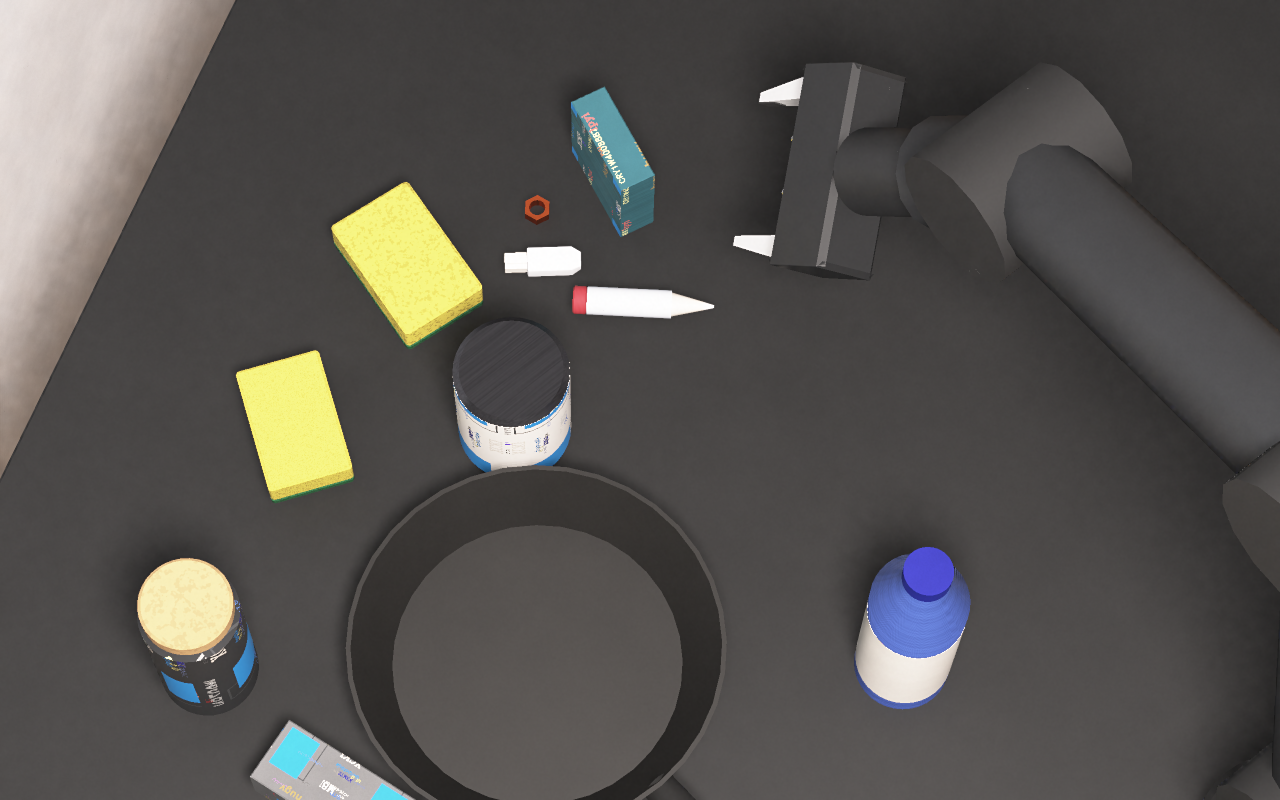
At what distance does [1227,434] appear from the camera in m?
1.754

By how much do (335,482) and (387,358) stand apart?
0.096 m

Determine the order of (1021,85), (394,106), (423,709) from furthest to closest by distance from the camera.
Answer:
(394,106) → (423,709) → (1021,85)

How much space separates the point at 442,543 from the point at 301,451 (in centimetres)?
10.9

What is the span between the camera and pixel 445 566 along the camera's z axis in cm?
222.9

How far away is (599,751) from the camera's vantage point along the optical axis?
7.176 feet

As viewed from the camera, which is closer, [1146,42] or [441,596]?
[441,596]

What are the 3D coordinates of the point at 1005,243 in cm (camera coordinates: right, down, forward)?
(20.7, -8.8, 194.7)

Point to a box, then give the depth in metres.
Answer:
(612,161), 2.249 metres

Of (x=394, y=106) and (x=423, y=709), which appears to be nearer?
(x=423, y=709)

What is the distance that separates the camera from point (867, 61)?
7.755ft

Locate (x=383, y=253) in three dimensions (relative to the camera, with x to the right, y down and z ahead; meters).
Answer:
(-0.170, -0.097, 2.277)

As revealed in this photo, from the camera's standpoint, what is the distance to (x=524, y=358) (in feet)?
7.108

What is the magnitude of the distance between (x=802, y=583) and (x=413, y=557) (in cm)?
25.2

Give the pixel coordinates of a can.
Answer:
(512, 395)

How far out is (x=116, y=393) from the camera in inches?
89.47

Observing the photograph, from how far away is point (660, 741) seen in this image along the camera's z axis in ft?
7.174

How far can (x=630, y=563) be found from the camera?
223.1 cm

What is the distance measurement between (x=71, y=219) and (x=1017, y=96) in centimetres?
95.8
